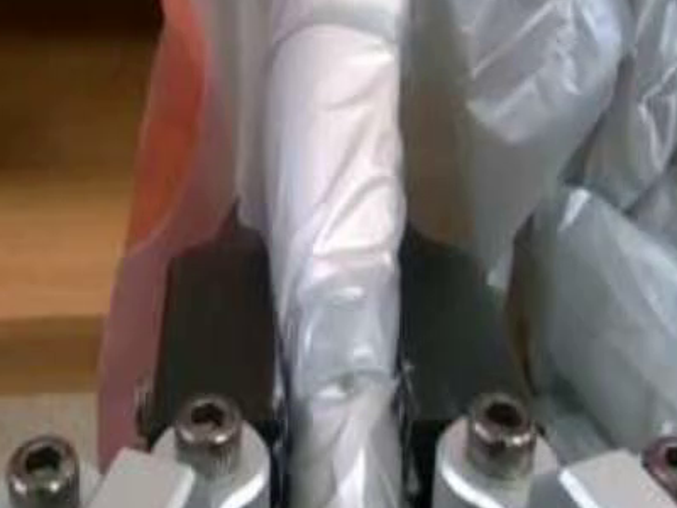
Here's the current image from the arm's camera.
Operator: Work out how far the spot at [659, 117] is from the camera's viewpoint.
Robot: It's 16.3 cm away.
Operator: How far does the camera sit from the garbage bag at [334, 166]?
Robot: Looks like 11.2 cm.
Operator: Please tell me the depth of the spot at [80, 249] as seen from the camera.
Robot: Looks like 45.0 cm.
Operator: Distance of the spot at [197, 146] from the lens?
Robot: Close to 14.1 cm.
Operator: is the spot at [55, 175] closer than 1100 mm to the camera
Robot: Yep.
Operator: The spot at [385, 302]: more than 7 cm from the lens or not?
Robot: Yep.
